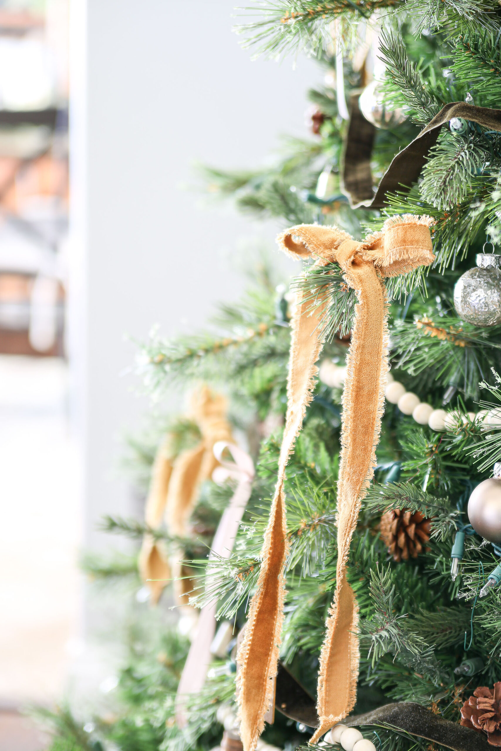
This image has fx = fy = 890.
Which has the lower depth value, the round glass ornament at (379, 107) or the artificial pine branch at (394, 630)?
Answer: The artificial pine branch
how wide would u say the pine cone at (404, 533) is
(in centimetres)
Answer: About 5.0 cm
the depth at the mustard velvet ribbon bow at (180, 491), in centimetres?
Answer: About 126.5 cm
Work out which of the pine cone at (404, 533) and the knotted ribbon at (216, 551) is closer to the camera.
Answer: The pine cone
